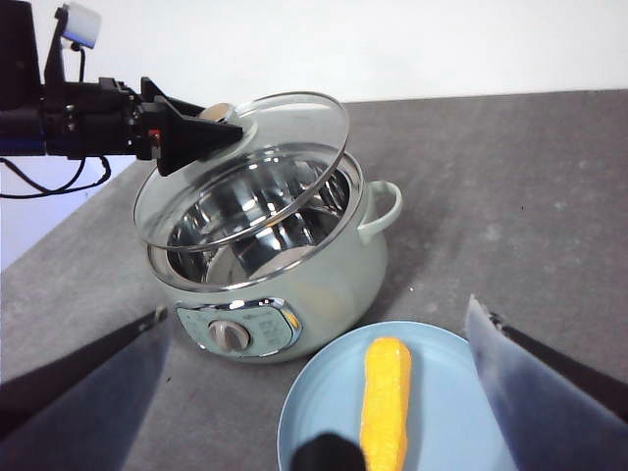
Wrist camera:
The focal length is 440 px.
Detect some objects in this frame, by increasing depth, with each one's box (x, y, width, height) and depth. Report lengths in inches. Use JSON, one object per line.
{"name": "light blue plate", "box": [278, 321, 238, 150], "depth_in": 14.5}
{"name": "yellow corn cob", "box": [360, 338, 51, 133], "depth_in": 15.3}

